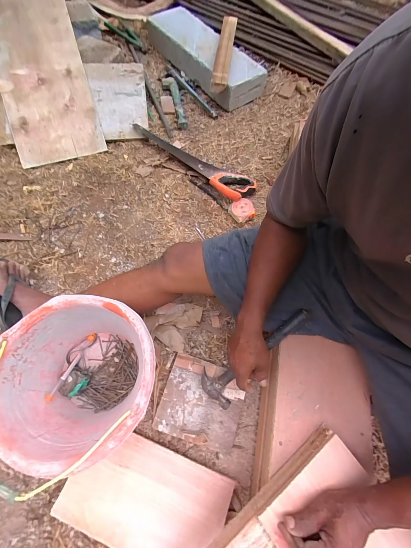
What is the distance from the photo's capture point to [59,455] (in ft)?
1.38

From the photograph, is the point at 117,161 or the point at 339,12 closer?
the point at 117,161

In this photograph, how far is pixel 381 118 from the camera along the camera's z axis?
0.630ft

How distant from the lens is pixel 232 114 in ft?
3.43

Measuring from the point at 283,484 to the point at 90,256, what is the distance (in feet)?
2.38

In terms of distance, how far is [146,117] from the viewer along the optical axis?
98.8 cm

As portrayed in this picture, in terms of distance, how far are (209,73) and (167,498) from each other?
1.46 m

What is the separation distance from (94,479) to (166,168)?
929 millimetres

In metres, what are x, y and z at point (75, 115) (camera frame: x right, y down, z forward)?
(-0.521, -0.635, 0.975)

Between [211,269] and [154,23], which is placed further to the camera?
[154,23]

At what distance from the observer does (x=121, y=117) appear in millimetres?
989

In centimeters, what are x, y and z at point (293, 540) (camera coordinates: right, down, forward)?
(12.8, 38.7, 35.4)

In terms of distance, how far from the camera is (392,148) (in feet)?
0.66

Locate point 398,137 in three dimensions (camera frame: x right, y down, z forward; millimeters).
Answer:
(153, -108, 193)

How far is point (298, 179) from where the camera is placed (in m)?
0.31

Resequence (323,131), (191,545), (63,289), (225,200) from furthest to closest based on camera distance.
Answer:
(225,200), (63,289), (191,545), (323,131)

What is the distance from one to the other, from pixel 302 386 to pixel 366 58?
0.51 meters

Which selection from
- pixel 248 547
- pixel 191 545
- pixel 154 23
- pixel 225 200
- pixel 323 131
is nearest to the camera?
pixel 323 131

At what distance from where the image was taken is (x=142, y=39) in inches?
51.64

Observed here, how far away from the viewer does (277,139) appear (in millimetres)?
1001

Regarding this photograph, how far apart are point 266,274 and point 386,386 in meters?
0.28

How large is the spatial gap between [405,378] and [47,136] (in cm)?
129.3

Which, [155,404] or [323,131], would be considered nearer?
[323,131]
